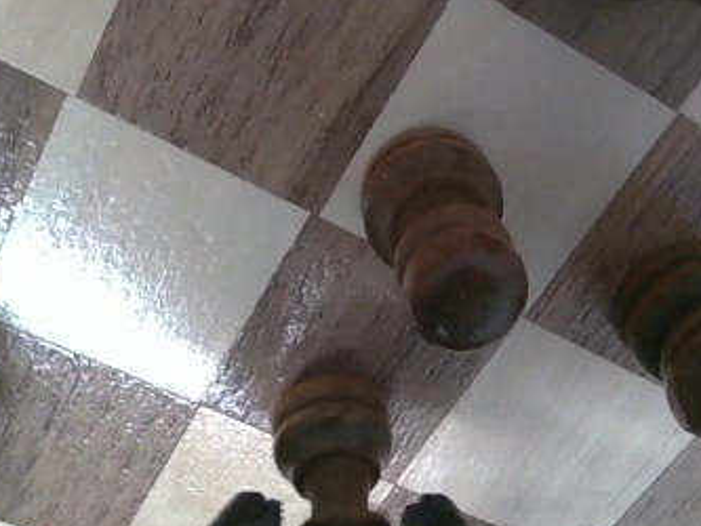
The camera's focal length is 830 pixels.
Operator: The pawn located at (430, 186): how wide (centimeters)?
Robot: 1.2 cm
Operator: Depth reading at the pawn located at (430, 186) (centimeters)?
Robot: 8.4 cm
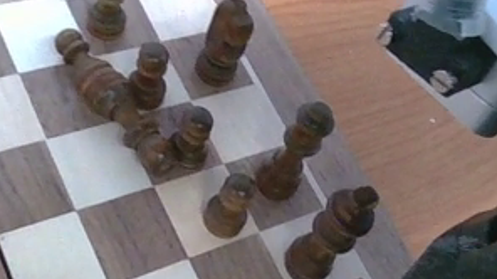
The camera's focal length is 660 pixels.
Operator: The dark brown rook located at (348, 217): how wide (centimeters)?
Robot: 1.6 cm
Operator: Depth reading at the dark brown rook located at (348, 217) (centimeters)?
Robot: 20.2 cm
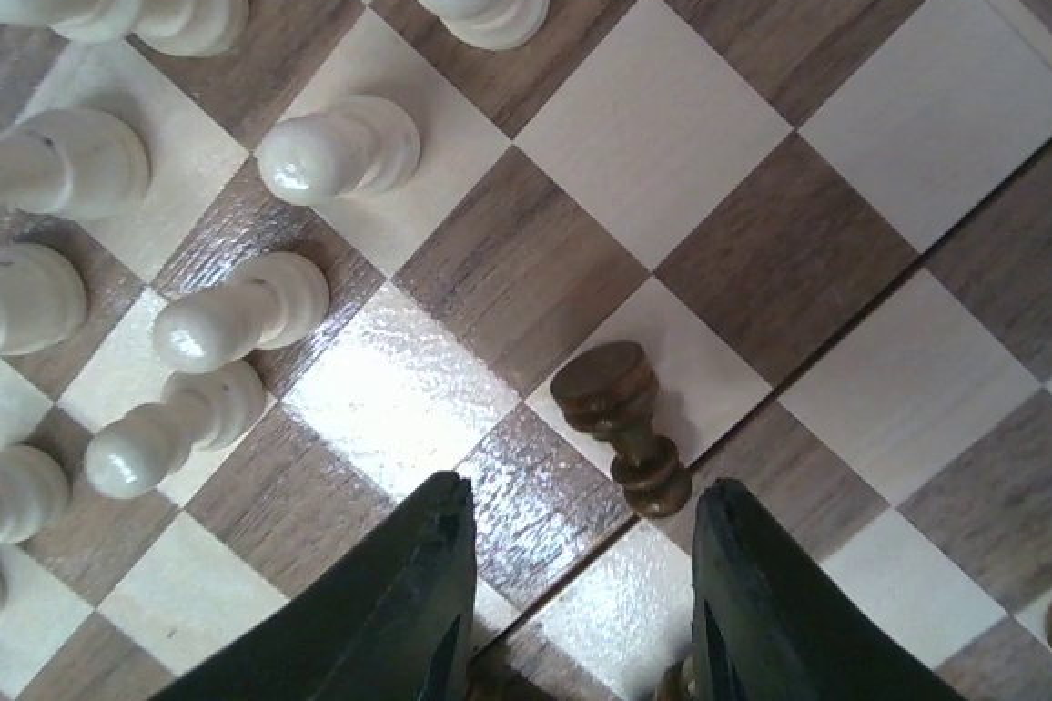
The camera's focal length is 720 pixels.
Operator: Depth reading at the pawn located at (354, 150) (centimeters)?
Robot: 9.1 cm
